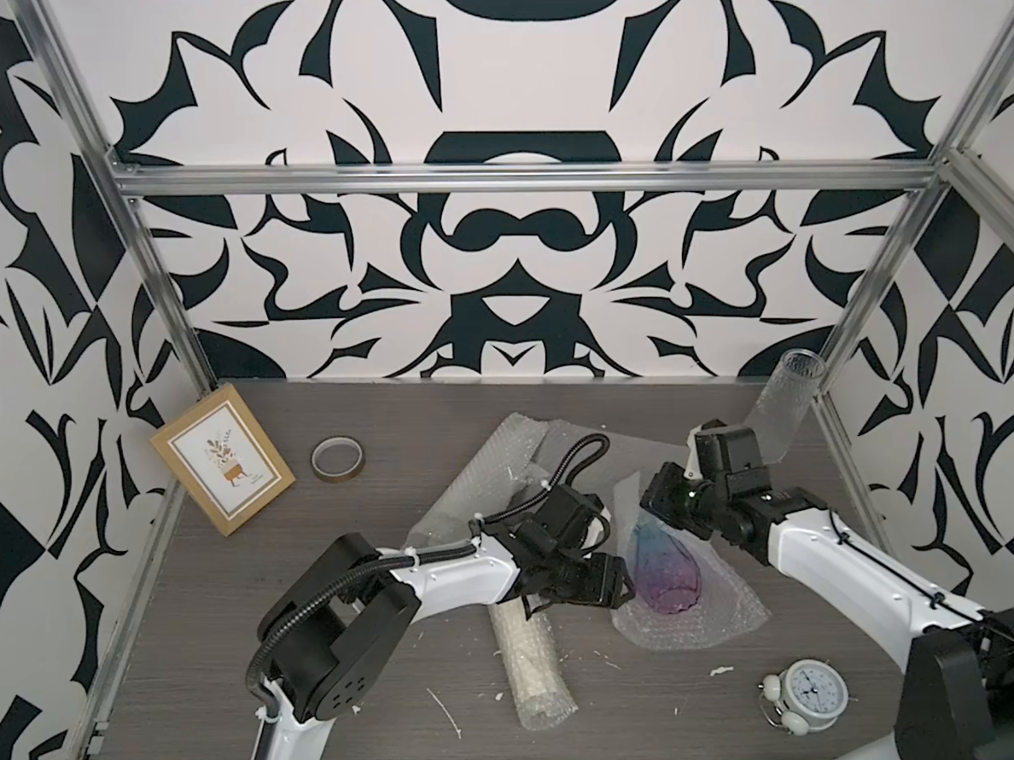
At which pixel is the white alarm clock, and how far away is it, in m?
(809, 695), 0.826 m
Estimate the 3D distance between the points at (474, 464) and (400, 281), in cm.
34.5
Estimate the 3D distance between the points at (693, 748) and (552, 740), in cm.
18.2
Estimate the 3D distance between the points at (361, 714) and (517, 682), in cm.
21.2
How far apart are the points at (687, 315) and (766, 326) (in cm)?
15.2
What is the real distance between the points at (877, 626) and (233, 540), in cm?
85.7
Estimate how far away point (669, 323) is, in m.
1.18
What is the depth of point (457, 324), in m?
1.16
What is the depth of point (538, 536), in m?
0.75
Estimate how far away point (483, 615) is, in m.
0.92
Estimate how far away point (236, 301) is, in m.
1.13
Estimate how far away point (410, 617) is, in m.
0.52
